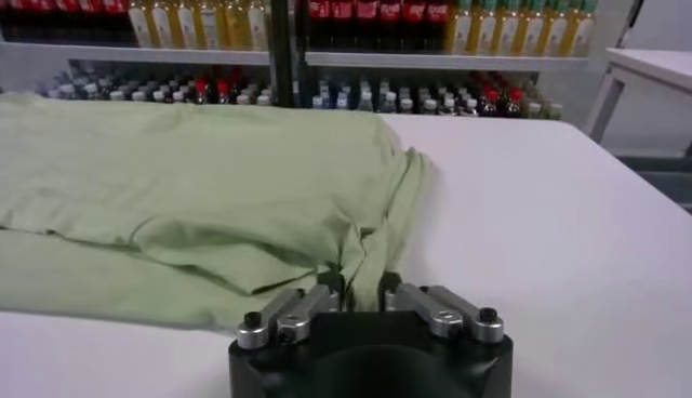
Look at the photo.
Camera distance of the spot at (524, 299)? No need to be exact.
It's roughly 21 centimetres from the lens.

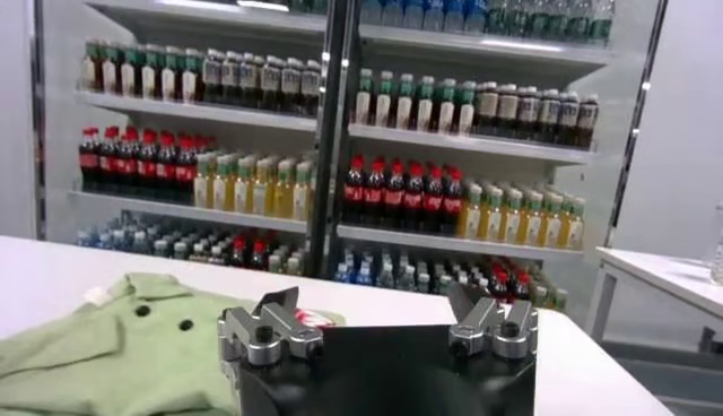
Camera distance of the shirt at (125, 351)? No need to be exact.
It's roughly 36 centimetres from the lens.

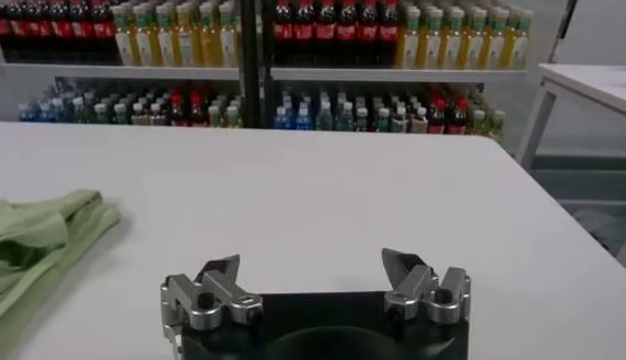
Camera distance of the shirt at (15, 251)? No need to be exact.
It's roughly 33 centimetres from the lens.

